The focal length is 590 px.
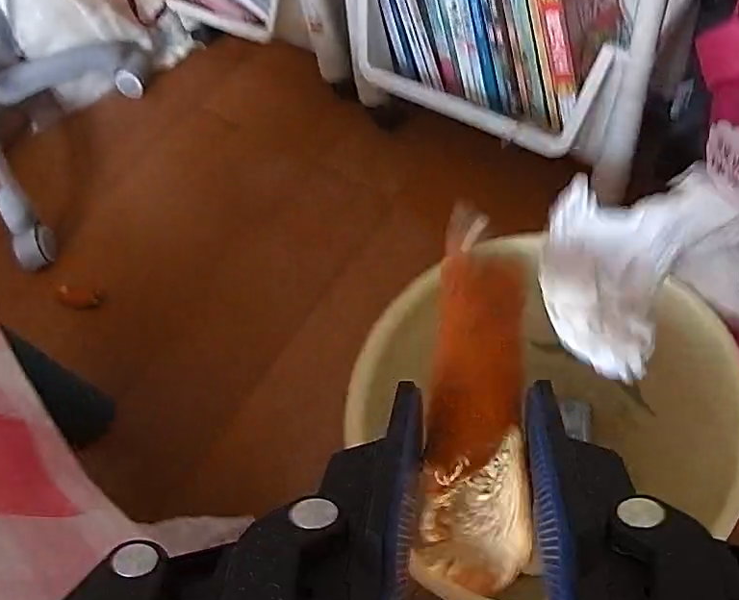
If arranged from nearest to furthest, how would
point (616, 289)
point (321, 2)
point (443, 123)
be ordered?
point (616, 289), point (321, 2), point (443, 123)

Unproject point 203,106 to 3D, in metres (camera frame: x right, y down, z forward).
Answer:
(-0.253, -0.279, 0.824)

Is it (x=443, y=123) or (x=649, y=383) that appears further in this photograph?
(x=443, y=123)

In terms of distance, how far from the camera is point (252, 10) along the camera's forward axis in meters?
0.690

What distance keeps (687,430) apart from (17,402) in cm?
38.8

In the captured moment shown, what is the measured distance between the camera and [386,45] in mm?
618

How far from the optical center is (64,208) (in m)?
0.774

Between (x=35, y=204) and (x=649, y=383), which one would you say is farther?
(x=35, y=204)

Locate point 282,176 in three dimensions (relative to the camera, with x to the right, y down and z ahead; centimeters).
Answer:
(-11.2, -15.2, 72.9)

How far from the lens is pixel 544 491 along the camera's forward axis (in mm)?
90

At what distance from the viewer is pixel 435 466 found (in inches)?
4.39

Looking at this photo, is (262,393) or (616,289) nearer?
(616,289)

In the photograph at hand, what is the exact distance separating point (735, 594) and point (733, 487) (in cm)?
23.6

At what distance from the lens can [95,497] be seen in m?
0.237

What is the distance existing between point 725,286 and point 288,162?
2.164 feet

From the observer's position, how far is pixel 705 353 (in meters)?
0.300

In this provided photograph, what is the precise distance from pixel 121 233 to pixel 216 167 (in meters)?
0.155

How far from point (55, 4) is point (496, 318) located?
2.887ft

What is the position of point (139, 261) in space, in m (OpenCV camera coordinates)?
(-0.291, -0.044, 0.706)

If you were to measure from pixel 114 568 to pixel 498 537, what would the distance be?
6.8 centimetres

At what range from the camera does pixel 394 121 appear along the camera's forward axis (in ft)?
2.362

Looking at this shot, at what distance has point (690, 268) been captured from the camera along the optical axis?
136 millimetres

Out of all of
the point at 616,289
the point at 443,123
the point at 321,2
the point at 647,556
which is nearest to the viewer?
the point at 647,556
